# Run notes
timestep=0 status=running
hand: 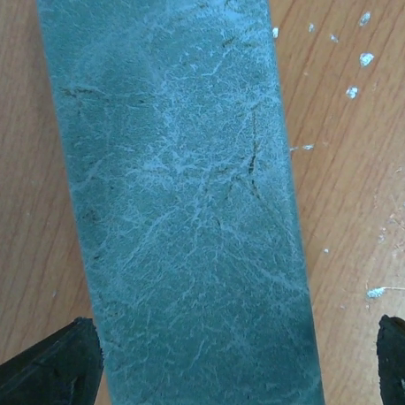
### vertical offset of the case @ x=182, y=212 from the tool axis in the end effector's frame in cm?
3.1 up

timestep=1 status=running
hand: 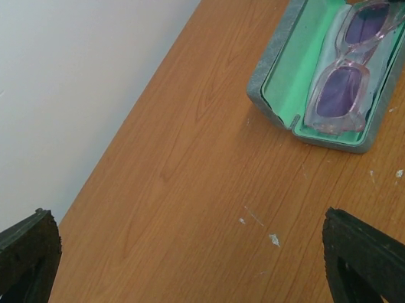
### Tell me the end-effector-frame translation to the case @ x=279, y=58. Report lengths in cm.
7.9 to the right, 1.1 up, 18.8 forward

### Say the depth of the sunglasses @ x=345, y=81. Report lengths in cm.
25.8

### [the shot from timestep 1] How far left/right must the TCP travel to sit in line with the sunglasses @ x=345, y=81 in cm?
13.5 to the right

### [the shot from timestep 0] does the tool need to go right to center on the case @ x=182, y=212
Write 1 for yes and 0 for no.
0

